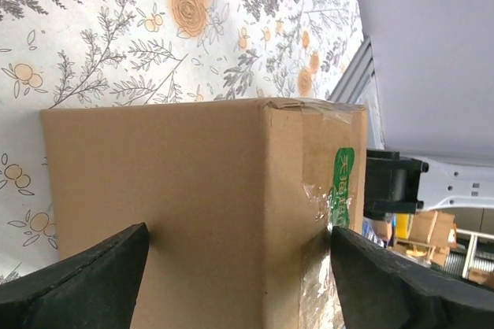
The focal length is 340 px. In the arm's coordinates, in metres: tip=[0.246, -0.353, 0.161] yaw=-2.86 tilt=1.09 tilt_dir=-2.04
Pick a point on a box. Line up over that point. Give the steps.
Box: at (236, 173)
Where the gripper would land: (239, 234)
Error right in the picture ~ -0.029 m
Error up in the picture ~ 0.031 m
Picture right, in the arm's axes = (cos(yaw), sin(yaw)) = (cos(-2.86), sin(-2.86)) = (-0.961, -0.278)
Picture up, in the arm's axes = (-sin(yaw), cos(yaw)) = (0.278, -0.961)
Move = error right * picture right + error up * picture up = -0.029 * (-0.961, -0.278) + 0.031 * (0.278, -0.961) = (0.036, -0.022) m
Goal = tip + move = (0.246, -0.353) + (0.036, -0.022) = (0.282, -0.375) m
Distance to move = sqrt(0.036**2 + (-0.022)**2) = 0.042 m
Lined up before the move (within 0.02 m)? 0.042 >= 0.02, so no
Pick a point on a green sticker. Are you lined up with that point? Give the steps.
Green sticker: at (343, 164)
Where the gripper would land: (239, 234)
Error right in the picture ~ 0.027 m
Error up in the picture ~ 0.031 m
Picture right, in the arm's axes = (cos(yaw), sin(yaw)) = (cos(-2.86), sin(-2.86)) = (-0.961, -0.278)
Picture up, in the arm's axes = (-sin(yaw), cos(yaw)) = (0.278, -0.961)
Move = error right * picture right + error up * picture up = 0.027 * (-0.961, -0.278) + 0.031 * (0.278, -0.961) = (-0.017, -0.037) m
Goal = tip + move = (0.246, -0.353) + (-0.017, -0.037) = (0.229, -0.390) m
Distance to move = sqrt((-0.017)**2 + (-0.037)**2) = 0.041 m
Lined up (within 0.02 m)? 0.041 >= 0.02, so no
